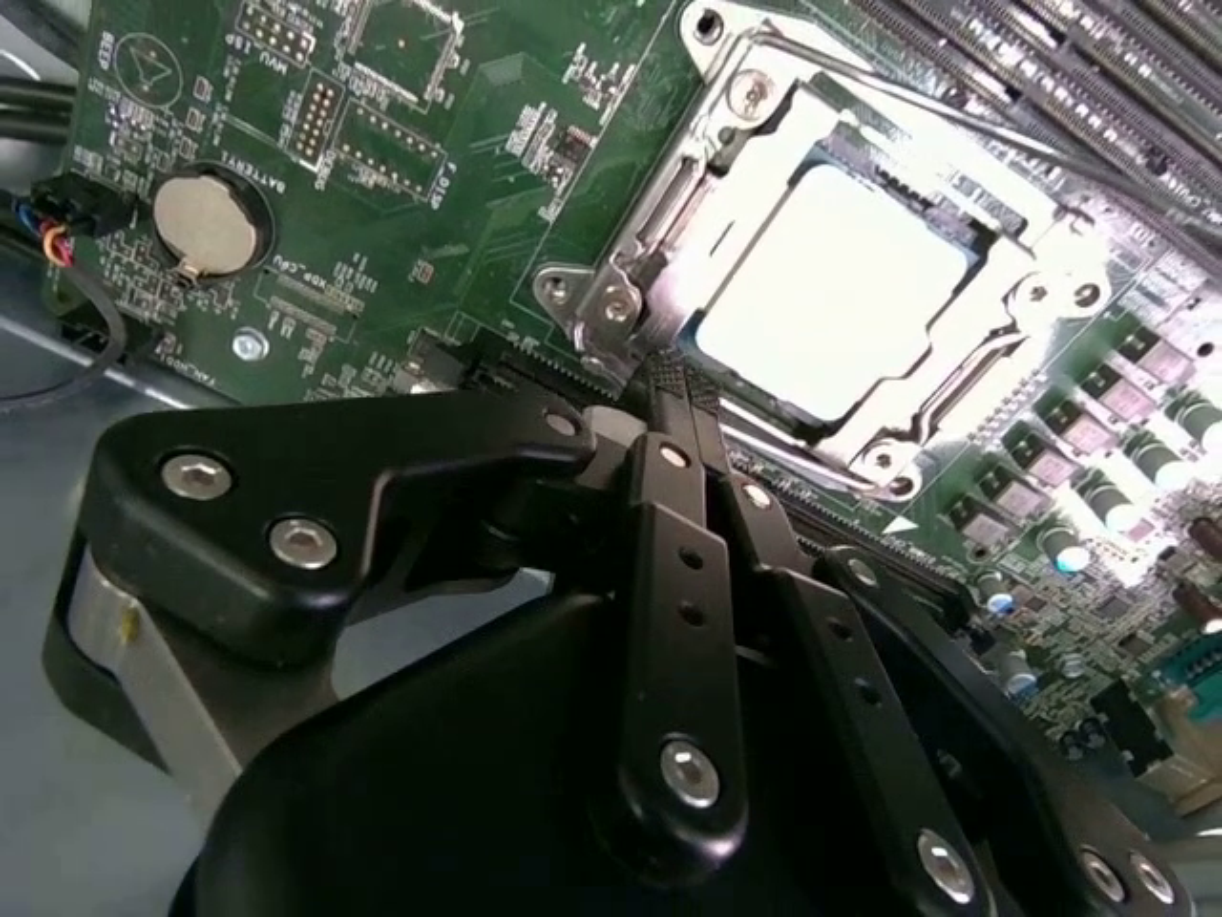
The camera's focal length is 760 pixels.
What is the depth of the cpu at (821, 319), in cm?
14.6
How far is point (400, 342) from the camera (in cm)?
16.6
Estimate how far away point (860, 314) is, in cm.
15.1
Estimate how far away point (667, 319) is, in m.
0.154
